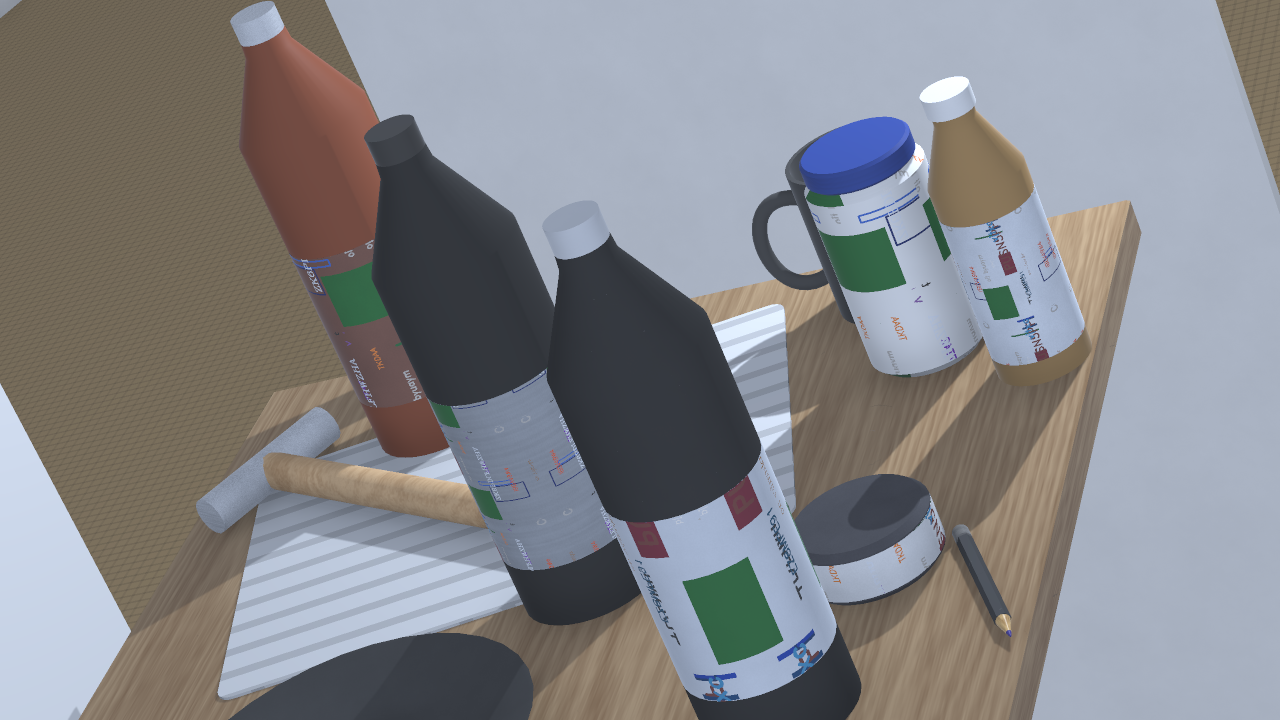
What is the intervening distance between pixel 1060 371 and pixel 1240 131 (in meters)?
0.575

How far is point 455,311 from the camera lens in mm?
1931

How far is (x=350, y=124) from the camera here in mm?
2199

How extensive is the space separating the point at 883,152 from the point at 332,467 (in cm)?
44.0

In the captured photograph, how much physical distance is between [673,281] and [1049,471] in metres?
0.820

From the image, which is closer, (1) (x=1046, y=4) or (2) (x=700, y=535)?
(2) (x=700, y=535)

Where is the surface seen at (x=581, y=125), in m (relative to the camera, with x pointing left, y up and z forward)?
(0.045, 0.182, 2.705)

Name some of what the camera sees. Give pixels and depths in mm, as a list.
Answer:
- pencil [982,578]: 1888 mm
- hammer [330,481]: 2259 mm

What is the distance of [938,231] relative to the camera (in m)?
2.097

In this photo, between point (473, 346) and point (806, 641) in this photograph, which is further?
point (473, 346)

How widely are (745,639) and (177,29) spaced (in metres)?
4.425

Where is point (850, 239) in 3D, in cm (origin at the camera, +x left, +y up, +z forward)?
(-12.6, 7.2, 208.7)

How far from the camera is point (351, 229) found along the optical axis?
2215 mm

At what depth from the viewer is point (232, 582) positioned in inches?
88.13

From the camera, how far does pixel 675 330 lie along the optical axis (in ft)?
5.699

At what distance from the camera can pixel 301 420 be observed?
7.687 feet

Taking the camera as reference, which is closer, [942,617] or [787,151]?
[942,617]

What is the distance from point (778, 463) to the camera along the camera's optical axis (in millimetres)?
2100
